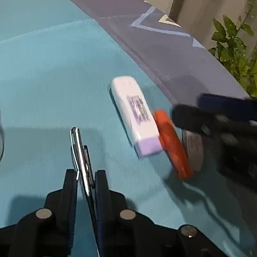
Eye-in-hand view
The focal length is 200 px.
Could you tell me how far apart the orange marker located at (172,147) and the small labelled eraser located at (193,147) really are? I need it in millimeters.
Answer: 21 mm
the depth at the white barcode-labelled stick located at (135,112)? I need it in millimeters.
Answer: 165 mm
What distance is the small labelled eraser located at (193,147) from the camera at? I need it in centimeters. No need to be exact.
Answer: 17 cm
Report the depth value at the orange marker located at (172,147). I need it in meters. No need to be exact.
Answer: 0.16 m
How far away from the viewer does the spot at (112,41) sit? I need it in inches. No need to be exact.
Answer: 9 in
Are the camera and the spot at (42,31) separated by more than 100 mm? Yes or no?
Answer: yes
